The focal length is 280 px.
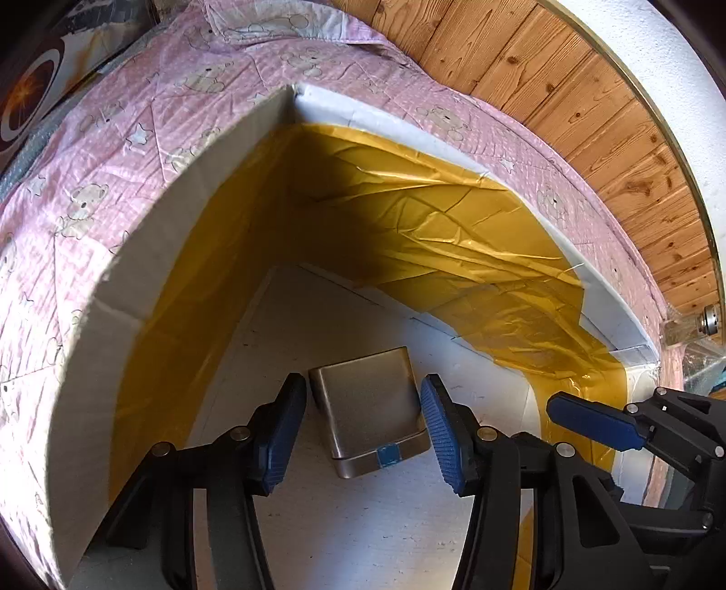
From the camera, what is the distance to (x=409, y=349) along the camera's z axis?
17.7cm

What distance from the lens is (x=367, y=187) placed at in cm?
8.7

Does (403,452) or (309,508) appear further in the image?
(309,508)

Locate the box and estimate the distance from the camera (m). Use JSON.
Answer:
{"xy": [136, 254], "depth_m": 0.040}

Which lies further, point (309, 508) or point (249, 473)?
point (309, 508)

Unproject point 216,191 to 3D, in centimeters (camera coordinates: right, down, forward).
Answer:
(-3.5, -2.8, 5.6)

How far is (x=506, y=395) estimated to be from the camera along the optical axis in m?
0.19

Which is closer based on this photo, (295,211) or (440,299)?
(295,211)

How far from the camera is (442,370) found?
0.591 feet

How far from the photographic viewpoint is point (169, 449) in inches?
2.47

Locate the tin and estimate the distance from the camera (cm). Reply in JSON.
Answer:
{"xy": [370, 413], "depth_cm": 11.3}

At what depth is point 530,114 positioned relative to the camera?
0.29 m

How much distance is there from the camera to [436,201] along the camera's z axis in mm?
83

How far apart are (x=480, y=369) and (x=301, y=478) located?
0.470ft

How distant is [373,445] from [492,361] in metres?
0.13

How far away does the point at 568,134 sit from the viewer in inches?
10.97

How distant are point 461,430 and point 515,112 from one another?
44.9cm

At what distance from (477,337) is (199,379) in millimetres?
159

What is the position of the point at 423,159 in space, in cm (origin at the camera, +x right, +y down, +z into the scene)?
(1.7, -4.2, 6.9)
